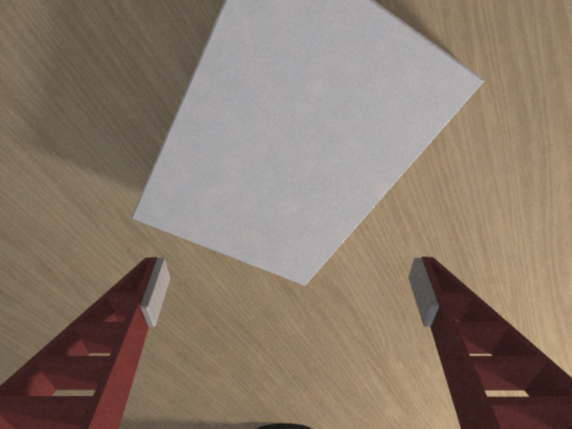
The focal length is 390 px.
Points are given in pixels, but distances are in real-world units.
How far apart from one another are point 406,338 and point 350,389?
89mm

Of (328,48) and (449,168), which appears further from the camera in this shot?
(449,168)

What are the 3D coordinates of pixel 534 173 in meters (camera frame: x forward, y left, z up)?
(0.229, -0.147, 0.024)

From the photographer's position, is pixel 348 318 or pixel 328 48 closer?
pixel 328 48

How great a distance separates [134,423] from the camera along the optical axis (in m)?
0.401

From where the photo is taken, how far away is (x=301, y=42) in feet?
0.510

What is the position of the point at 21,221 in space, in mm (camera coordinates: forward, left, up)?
(240, 165, -4)

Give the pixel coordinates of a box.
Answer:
(298,129)

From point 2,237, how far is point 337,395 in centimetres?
31.2

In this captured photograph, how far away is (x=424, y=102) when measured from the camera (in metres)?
0.172

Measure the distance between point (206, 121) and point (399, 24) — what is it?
0.295 feet

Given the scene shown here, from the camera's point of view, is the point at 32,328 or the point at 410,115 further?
the point at 32,328

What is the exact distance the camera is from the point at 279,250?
22.3cm

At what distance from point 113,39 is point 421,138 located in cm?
15.1

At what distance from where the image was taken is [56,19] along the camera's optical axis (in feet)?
0.568

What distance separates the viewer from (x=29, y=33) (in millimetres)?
176

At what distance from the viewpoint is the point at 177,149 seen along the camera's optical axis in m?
0.183

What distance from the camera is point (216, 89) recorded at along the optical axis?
0.166 meters
